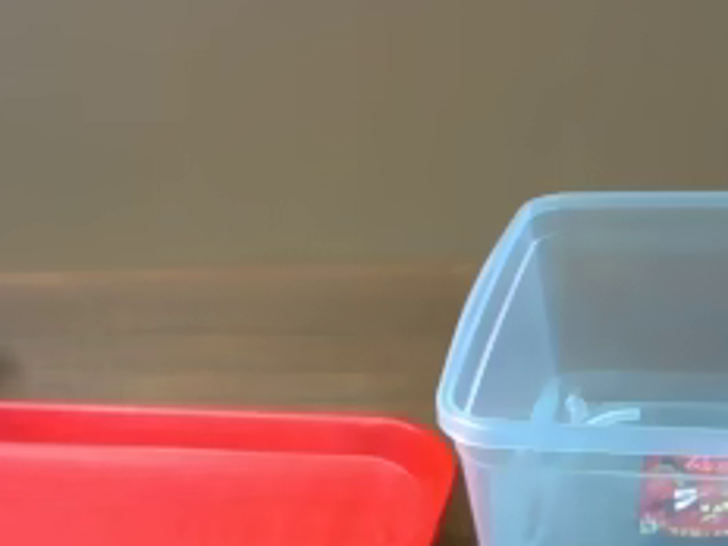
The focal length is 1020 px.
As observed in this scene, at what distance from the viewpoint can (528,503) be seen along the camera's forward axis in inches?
11.42

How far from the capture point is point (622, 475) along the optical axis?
0.27 m

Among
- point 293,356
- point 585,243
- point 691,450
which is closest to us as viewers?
point 691,450

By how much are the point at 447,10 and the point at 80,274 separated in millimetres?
298

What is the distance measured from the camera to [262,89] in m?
0.63

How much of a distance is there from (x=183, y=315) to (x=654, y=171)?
0.952ft

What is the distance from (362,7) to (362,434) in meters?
0.26

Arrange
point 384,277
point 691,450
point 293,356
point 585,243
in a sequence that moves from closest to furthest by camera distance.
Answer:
point 691,450 < point 585,243 < point 293,356 < point 384,277

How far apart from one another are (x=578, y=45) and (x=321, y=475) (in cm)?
28.5

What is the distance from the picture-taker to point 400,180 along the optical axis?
0.63m

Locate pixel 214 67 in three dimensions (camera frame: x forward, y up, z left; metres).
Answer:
(0.632, 0.122, 0.085)

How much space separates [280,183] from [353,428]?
24.0cm

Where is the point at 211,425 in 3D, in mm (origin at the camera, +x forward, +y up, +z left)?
(480, -69, 66)

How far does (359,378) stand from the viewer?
1.714 ft

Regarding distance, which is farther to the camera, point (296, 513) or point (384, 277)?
point (384, 277)

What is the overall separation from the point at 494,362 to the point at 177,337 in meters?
0.29

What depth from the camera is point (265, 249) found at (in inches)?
26.73

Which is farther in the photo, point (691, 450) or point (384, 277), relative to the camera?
point (384, 277)

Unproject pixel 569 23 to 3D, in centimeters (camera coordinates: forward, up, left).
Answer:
(56.5, 14.1, -11.7)

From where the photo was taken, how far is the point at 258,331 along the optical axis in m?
0.59

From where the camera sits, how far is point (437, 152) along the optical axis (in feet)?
2.04

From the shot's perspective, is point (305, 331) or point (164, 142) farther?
point (164, 142)

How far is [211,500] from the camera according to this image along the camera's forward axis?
445mm
